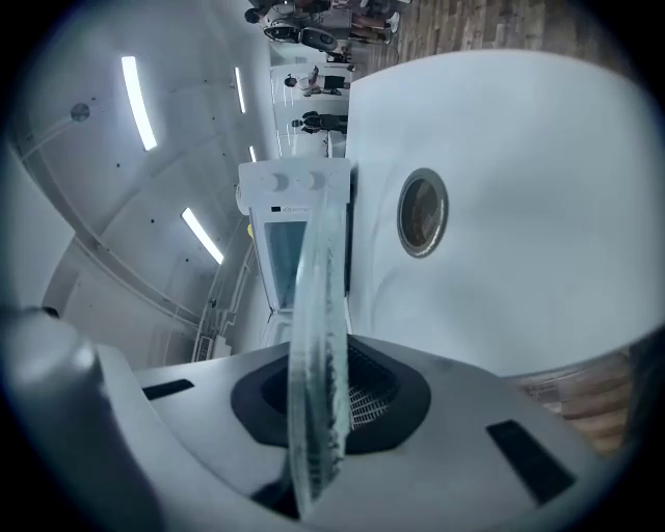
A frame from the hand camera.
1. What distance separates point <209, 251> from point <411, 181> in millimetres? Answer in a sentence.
The straight-line distance between point <209, 251> and point <411, 181> is 3097 millimeters.
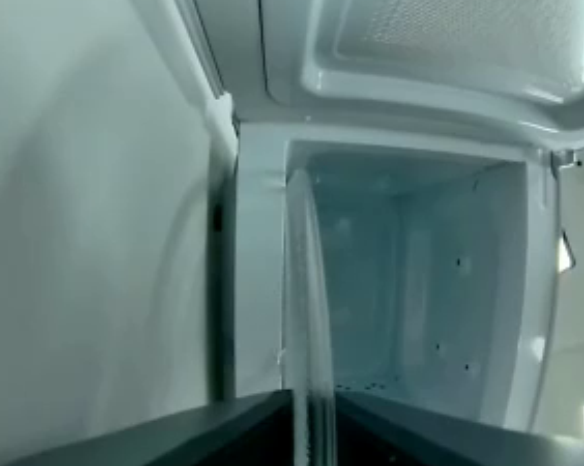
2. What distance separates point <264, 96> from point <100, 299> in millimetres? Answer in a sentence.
The straight-line distance between point <264, 96> and point <100, 299> is 115 millimeters.
